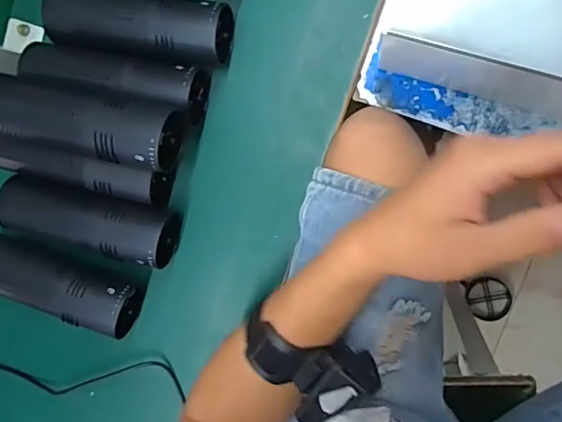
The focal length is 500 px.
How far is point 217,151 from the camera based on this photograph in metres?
0.493

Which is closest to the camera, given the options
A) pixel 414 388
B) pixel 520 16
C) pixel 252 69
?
pixel 520 16

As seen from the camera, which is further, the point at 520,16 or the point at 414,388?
the point at 414,388

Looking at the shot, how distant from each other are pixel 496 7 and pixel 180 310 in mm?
393

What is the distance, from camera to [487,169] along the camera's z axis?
0.236 m

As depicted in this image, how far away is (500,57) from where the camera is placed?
298mm

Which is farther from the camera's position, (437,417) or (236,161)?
(236,161)

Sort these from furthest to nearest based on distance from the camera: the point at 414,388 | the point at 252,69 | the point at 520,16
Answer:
the point at 252,69, the point at 414,388, the point at 520,16

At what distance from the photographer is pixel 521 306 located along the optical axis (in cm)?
115.8

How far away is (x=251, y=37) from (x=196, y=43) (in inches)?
2.69

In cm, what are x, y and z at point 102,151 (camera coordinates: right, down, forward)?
(-14.2, -4.9, 40.1)

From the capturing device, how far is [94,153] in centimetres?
40.3

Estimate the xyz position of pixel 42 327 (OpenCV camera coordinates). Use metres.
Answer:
(-0.252, 0.122, 0.544)

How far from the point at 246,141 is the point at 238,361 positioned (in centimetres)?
21.6

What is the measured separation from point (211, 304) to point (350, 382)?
8.88 inches

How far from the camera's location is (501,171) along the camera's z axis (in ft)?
0.769

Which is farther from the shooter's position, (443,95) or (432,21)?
(443,95)

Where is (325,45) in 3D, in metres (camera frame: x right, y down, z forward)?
(0.042, -0.155, 0.460)

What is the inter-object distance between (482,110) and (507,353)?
2.924 ft

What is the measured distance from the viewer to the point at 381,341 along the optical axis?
405 mm

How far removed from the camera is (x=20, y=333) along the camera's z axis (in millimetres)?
548

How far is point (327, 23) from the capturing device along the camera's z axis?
454mm

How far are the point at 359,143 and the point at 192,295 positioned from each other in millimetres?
242
